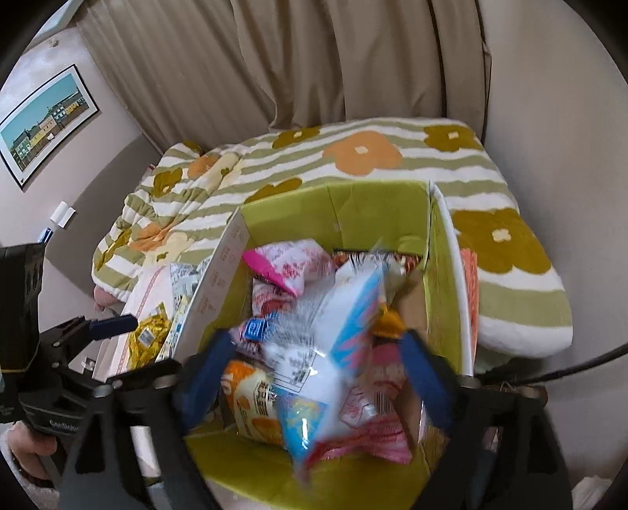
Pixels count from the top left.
Pick the farther one: the spot at (x=277, y=162) or the orange cake packet at (x=251, y=396). Tell me briefly. -> It would be the spot at (x=277, y=162).
How far is the spot at (x=347, y=206) from me, looking through this camera? Tell me briefly. -> I'd say 299 millimeters.
Depth estimate for the spot at (x=472, y=260), please. Tell me briefly. -> Roughly 275 millimeters.
How much farther away does the spot at (x=415, y=166) sit than the spot at (x=271, y=201)? Tell me briefly. -> It's 425 millimeters deeper.
Depth-wise, which is further back, the spot at (x=256, y=117) or the spot at (x=132, y=380)? Tell me briefly. -> The spot at (x=256, y=117), by depth.
how far between the orange cake packet at (x=251, y=396) and the spot at (x=277, y=162)
Tell me briefly. -> Approximately 995 millimeters.
